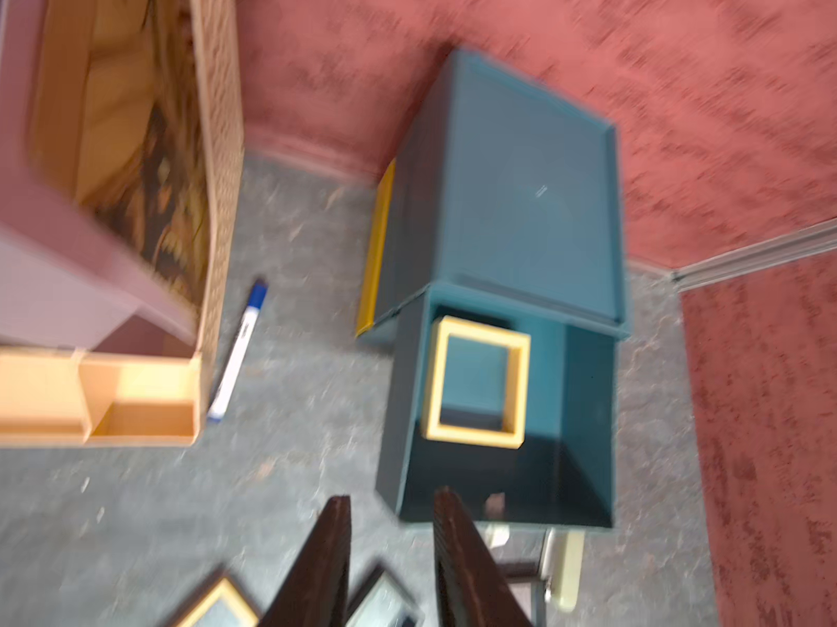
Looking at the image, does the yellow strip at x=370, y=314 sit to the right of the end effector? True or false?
false
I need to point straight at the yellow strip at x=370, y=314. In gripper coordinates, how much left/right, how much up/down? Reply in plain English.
The in-plane displacement from the gripper axis to the yellow strip at x=370, y=314 amounts to 2.3 centimeters to the left and 8.7 centimeters down.
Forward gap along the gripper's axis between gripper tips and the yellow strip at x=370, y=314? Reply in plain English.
Only counting the approach direction, the yellow strip at x=370, y=314 is forward of the fingertip plane by 27.5 centimeters.
